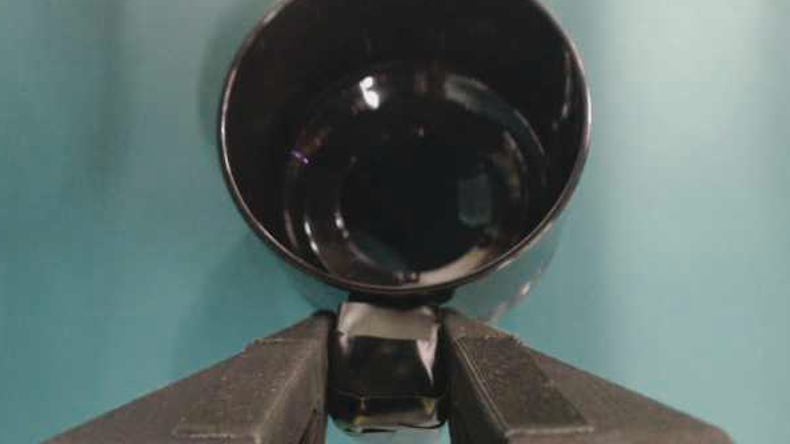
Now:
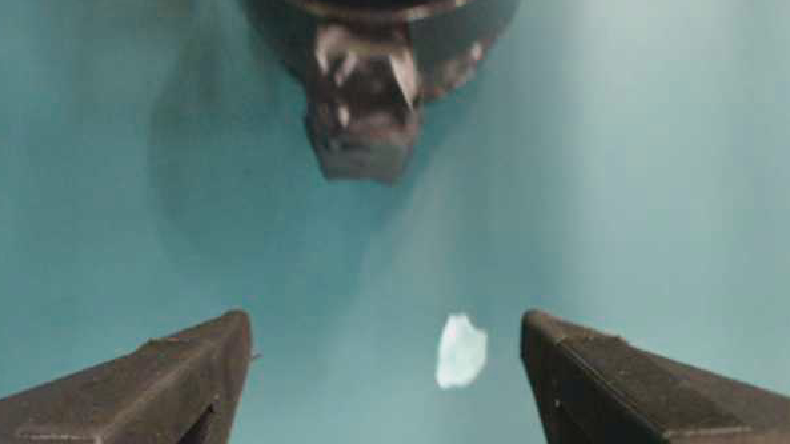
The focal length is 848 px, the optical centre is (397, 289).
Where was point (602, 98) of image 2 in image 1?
[648, 319]
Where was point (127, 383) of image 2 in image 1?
on the gripper
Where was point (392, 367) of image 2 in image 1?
out of view
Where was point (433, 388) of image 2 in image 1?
out of view
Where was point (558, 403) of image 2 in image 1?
on the gripper
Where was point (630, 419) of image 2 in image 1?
on the gripper
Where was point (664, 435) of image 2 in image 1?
on the gripper
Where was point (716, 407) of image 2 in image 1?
on the gripper
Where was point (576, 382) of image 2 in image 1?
on the gripper
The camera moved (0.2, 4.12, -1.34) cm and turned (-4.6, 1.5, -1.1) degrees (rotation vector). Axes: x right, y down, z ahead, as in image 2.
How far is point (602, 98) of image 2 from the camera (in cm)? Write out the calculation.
Same point in image 1: (648, 319)
Lens distortion: small
With the camera's turn undone = (648, 319) rotated by (4.6, -1.5, 1.1) degrees = (624, 255)
Shift in y = 255 - 98 = 157 px
Pixels from centre = 255 - 289 = -34 px
Depth = (focal length * move down - pixels from centre * move ahead) / shift = (848 * 4.12 - (-34) * (-1.34)) / 157 = (3493.76 - 45.56) / 157 = 3448.2 / 157 = 22.0 cm
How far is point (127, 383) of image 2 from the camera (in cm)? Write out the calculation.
Same point in image 1: it moves with the camera, so can't triangulate
Depth by eye ~ 11.3 cm
